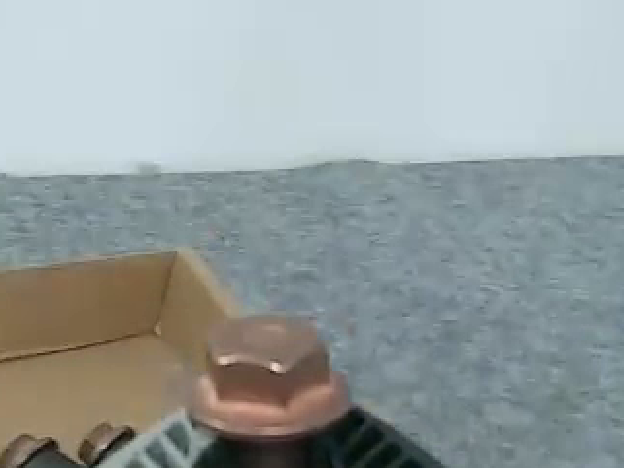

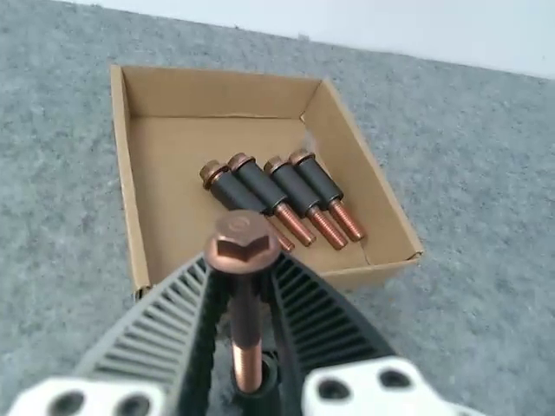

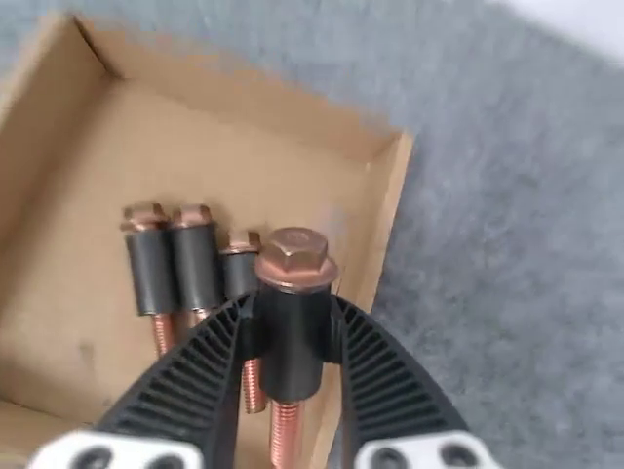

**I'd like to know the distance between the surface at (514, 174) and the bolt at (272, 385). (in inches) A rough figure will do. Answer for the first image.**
19 in

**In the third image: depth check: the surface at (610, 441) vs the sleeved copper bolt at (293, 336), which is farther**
the surface at (610, 441)

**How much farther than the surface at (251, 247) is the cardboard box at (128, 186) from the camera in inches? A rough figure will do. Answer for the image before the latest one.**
3 in

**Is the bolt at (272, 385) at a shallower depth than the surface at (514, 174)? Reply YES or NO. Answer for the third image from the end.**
YES

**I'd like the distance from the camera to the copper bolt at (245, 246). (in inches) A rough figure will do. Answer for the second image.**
4 in

